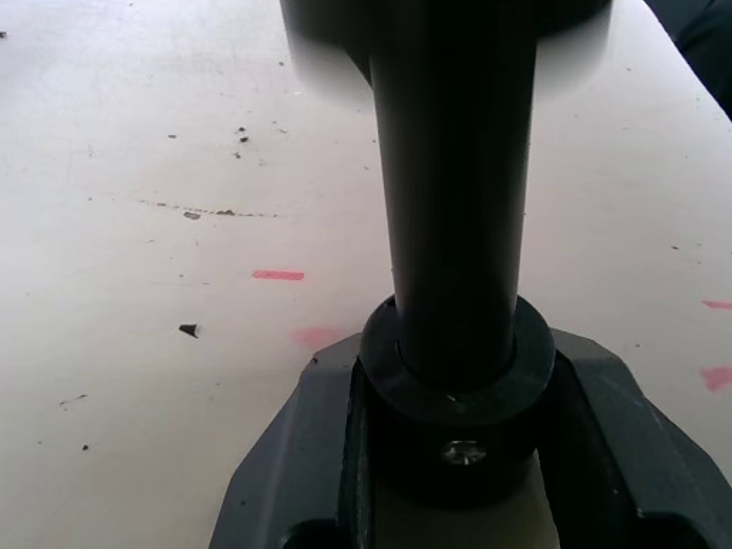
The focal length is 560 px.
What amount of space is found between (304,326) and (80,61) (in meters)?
0.154

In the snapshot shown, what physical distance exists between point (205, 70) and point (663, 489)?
0.645 ft

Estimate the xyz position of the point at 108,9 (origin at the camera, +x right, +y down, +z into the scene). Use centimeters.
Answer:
(-10.6, -10.9, 24.1)

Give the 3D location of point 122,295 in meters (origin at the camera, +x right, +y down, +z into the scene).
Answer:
(-0.053, 0.005, 0.126)

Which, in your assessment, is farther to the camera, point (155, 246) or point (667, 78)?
point (667, 78)

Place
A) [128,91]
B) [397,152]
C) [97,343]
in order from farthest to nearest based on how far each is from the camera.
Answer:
[128,91] > [97,343] > [397,152]

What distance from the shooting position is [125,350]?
0.115 m

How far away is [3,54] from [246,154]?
0.379 feet

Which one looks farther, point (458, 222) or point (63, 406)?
point (63, 406)

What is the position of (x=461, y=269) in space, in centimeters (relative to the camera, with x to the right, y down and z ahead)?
(1.1, 0.0, 6.4)

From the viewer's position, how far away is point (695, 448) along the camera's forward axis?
6.2 centimetres

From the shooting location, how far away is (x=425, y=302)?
6.8 centimetres

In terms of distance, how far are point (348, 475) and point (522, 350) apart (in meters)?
0.030

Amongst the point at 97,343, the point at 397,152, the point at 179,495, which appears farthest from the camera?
the point at 97,343

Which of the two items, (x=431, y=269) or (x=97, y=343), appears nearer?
(x=431, y=269)

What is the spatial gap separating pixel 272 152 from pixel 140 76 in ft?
0.230

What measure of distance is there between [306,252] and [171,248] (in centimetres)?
3.2

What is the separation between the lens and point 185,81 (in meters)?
0.199

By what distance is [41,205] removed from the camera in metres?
0.151

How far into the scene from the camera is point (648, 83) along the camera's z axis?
20.4 centimetres

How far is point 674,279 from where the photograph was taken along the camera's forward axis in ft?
0.426

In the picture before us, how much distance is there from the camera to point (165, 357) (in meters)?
0.113

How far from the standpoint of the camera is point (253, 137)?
17.4 centimetres
